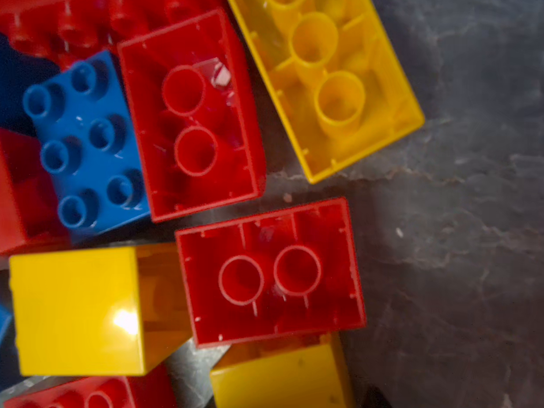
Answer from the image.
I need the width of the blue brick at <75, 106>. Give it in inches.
Best guess: 1.1 inches.
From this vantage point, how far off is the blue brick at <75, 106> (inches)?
Somewhere near 3.5 inches.
